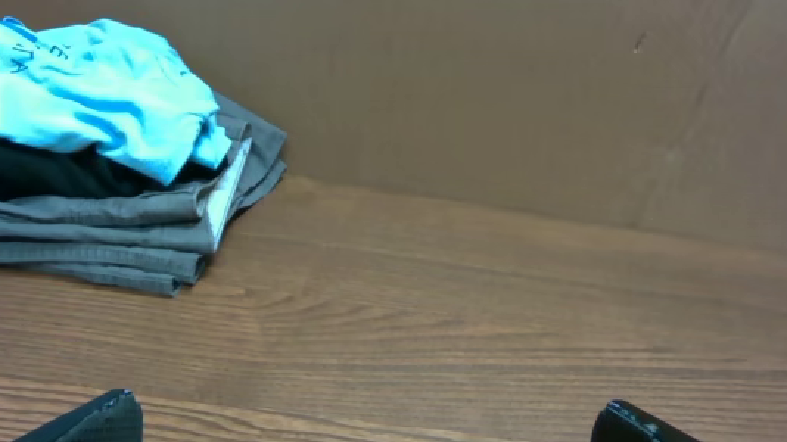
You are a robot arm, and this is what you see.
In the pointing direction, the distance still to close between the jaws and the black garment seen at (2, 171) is 26 centimeters.
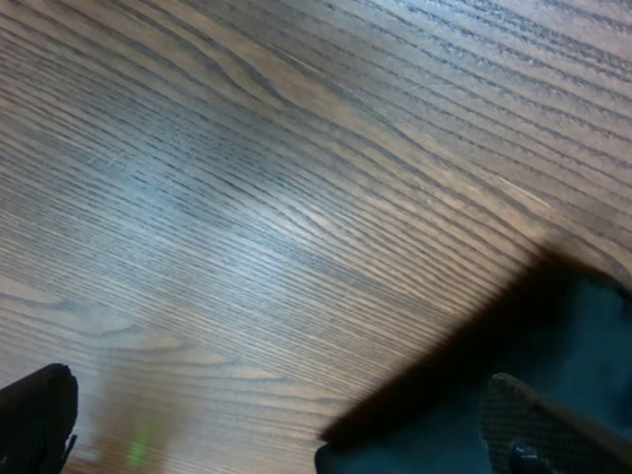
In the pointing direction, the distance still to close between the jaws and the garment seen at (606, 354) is 10 centimeters.
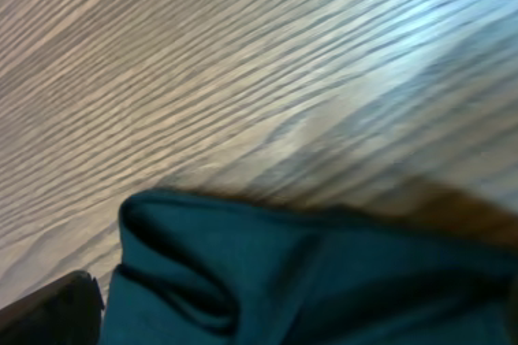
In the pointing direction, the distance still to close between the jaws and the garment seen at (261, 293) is 8 centimeters.
